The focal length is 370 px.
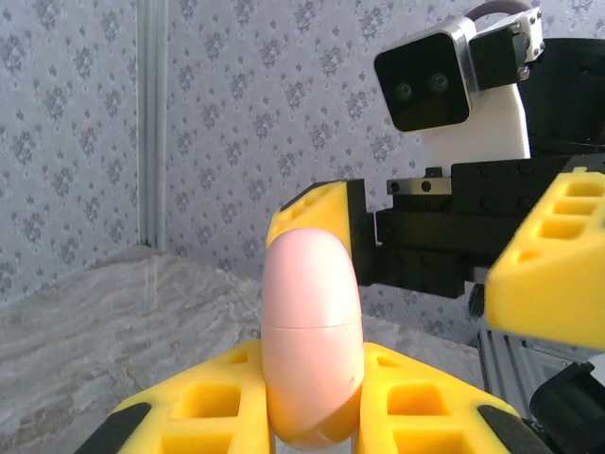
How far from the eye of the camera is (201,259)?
0.855 metres

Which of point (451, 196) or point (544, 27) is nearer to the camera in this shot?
point (451, 196)

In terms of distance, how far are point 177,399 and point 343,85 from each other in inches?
25.75

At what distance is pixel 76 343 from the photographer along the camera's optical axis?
50.7cm

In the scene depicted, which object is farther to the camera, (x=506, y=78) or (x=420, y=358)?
(x=420, y=358)

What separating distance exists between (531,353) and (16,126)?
90.0 centimetres

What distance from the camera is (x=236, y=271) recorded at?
2.736 ft

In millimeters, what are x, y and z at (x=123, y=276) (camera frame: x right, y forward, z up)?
(-339, 681, -91)

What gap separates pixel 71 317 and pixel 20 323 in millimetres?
63

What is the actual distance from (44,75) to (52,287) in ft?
1.110

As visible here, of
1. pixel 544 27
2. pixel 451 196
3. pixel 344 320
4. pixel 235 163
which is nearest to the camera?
pixel 344 320

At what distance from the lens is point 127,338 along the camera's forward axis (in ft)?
1.745

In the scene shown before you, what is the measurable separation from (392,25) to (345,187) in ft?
1.706

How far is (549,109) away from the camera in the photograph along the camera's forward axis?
8.04 inches

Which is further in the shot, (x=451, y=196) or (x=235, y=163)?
(x=235, y=163)

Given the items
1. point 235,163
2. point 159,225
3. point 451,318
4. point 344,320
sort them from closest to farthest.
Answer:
point 344,320 → point 451,318 → point 235,163 → point 159,225

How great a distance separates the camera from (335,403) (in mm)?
66

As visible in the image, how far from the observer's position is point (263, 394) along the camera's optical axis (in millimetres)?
66

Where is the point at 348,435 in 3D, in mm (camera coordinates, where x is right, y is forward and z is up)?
(8, 67, -38)

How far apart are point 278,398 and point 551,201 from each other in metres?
0.102

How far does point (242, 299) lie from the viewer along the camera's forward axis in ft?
2.199

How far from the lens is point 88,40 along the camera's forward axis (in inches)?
24.14

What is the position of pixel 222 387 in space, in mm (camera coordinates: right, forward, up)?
(-16, 69, -30)
